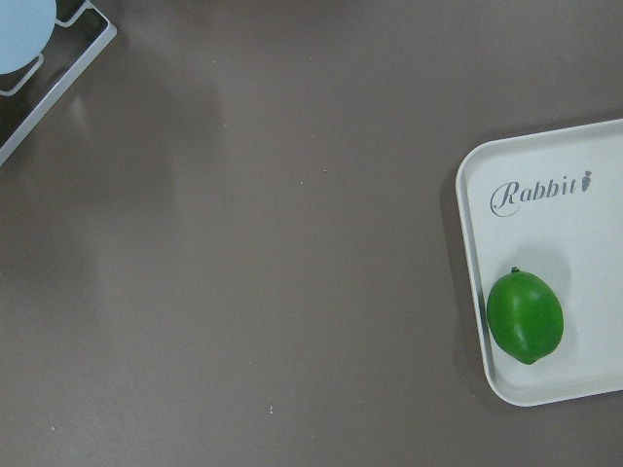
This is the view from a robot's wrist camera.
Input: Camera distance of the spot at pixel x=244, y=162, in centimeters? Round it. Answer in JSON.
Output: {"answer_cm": 37}
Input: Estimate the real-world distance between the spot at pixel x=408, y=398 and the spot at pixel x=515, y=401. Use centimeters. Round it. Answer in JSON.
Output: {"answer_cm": 9}
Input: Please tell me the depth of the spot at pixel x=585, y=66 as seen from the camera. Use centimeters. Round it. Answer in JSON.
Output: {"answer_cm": 37}
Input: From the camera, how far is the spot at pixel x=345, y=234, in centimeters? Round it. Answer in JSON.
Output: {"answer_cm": 38}
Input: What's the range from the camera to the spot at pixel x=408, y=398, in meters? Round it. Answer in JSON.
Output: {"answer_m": 0.38}
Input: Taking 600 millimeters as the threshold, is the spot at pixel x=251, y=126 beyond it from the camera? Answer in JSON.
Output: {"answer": false}
